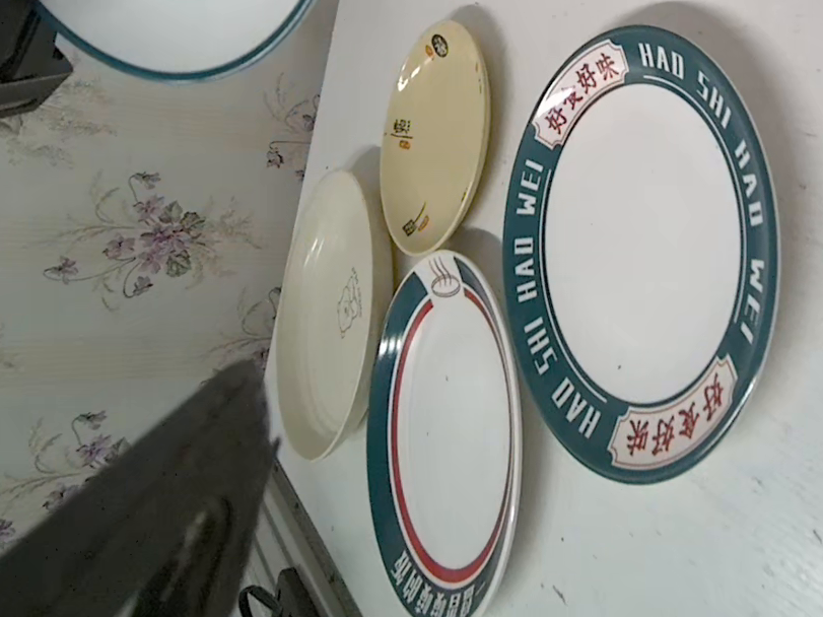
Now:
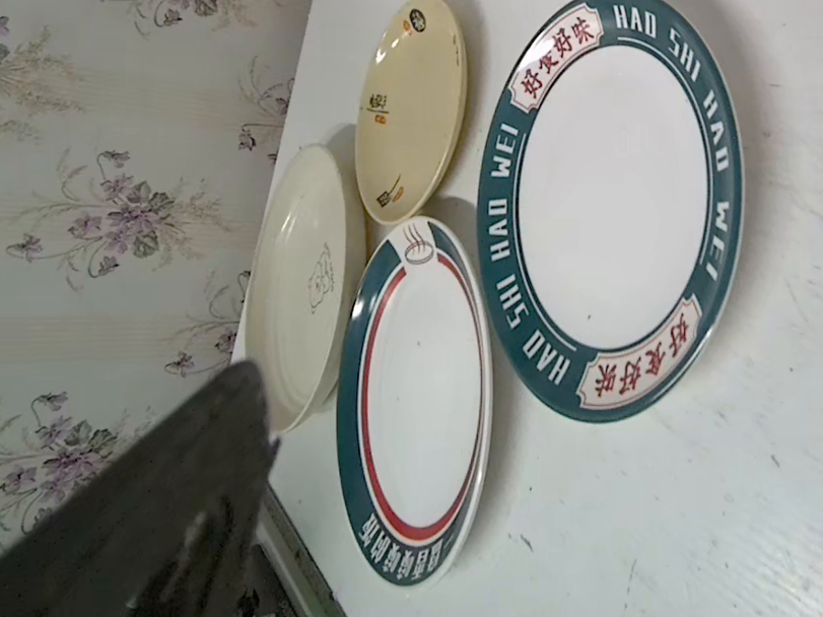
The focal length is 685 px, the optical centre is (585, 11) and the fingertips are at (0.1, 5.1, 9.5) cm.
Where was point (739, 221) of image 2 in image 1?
[775, 281]
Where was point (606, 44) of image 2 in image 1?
[631, 82]
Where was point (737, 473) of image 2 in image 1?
[776, 545]
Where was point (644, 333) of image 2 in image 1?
[677, 390]
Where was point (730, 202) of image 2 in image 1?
[765, 260]
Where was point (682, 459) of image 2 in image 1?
[719, 524]
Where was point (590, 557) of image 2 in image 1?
[624, 614]
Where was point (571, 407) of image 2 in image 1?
[603, 464]
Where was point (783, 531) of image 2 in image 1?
out of view
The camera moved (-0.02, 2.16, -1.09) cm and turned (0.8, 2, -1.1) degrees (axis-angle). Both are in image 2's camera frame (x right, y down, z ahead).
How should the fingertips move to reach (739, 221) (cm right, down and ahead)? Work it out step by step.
Match in image 1: (775, 281)
Lens distortion: small
Without the rotation = (775, 281) rotated by (-0.8, -2, 1.1) degrees = (745, 293)
Shift in y = 293 − 221 = 72 px
Pixels from centre = 293 − 11 = 282 px
Depth = (focal length × move down − pixels from centre × move ahead) ÷ shift = (685 × 2.16 − 282 × (-1.09)) ÷ 72 = (1479.6 − (-307.38)) ÷ 72 = 1786.98 ÷ 72 = 24.8 cm
Right of the camera ≈ 5.6 cm
Down from the camera ≈ 7.1 cm
From the fingertips = (right, down, depth) − fingertips = (5.6, 7.1, 24.8) − (0.1, 5.1, 9.5) = (5.5, 2.0, 15.3) cm
Between the fingers? no
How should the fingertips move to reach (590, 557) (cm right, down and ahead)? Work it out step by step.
Match in image 1: (624, 614)
Lens distortion: small
Without the rotation = (624, 614) rotated by (-0.8, -2, 1.1) degrees = (589, 631)
Shift in y = 631 − 557 = 74 px
Pixels from centre = 631 − 11 = 620 px
Depth = (focal length × move down − pixels from centre × move ahead) ÷ shift = (685 × 2.16 − 620 × (-1.09)) ÷ 74 = (1479.6 − (-675.8)) ÷ 74 = 2155.4 ÷ 74 = 29.1 cm
Right of the camera ≈ 0.2 cm
Down from the camera ≈ 21.7 cm
From the fingertips = (right, down, depth) − fingertips = (0.2, 21.7, 29.1) − (0.1, 5.1, 9.5) = (0.1, 16.6, 19.6) cm
Between the fingers? no
